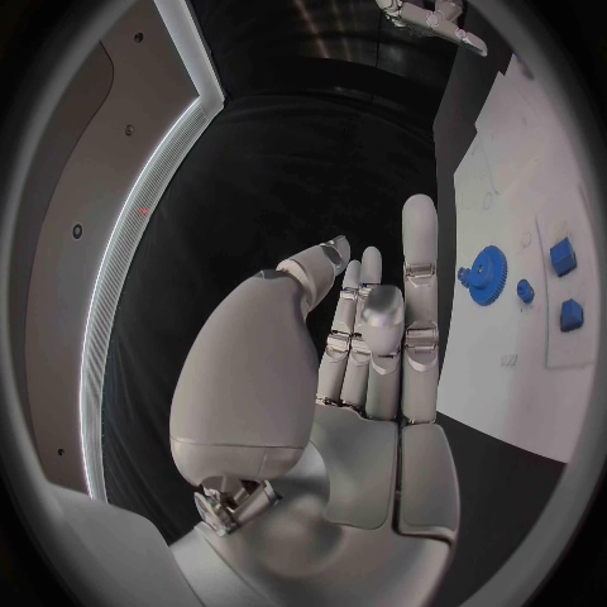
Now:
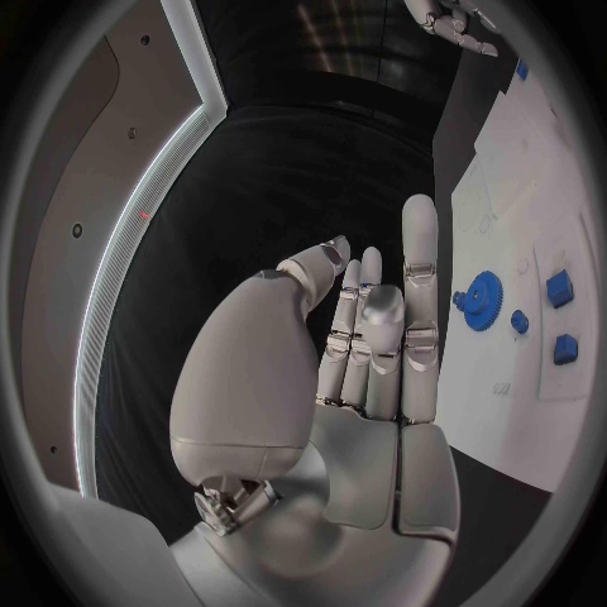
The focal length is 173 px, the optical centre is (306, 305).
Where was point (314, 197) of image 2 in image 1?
[314, 184]
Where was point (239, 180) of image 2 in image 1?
[239, 170]
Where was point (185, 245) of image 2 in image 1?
[186, 239]
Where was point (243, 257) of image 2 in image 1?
[245, 246]
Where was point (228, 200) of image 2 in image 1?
[228, 191]
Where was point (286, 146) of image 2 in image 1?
[285, 135]
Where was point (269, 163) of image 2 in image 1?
[269, 153]
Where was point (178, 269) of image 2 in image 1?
[180, 263]
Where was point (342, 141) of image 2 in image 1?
[341, 128]
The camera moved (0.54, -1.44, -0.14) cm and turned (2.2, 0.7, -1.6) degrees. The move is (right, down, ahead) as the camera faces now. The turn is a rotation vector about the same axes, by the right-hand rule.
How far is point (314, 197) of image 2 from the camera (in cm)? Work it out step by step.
Match in image 1: (314, 184)
Lens distortion: too large to triangulate
Depth: about 65.3 cm
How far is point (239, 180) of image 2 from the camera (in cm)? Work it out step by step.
Match in image 1: (239, 170)
Lens distortion: too large to triangulate
Depth: about 74.3 cm
